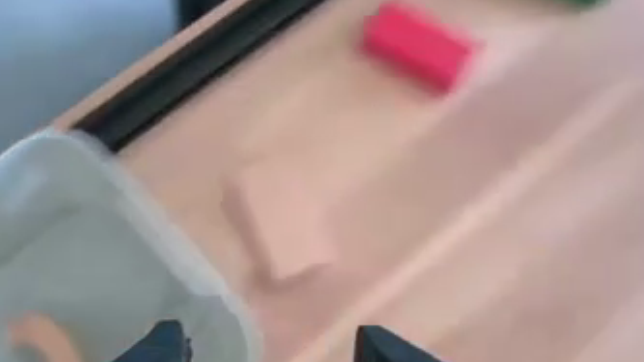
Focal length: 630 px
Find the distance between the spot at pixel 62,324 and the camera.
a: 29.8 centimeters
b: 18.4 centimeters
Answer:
a
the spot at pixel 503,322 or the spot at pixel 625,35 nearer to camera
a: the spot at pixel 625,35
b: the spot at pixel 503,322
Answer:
b
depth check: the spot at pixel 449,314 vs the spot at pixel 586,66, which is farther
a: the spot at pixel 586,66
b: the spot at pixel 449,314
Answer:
a
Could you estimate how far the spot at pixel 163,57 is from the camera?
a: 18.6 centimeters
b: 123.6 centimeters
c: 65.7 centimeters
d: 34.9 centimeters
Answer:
d
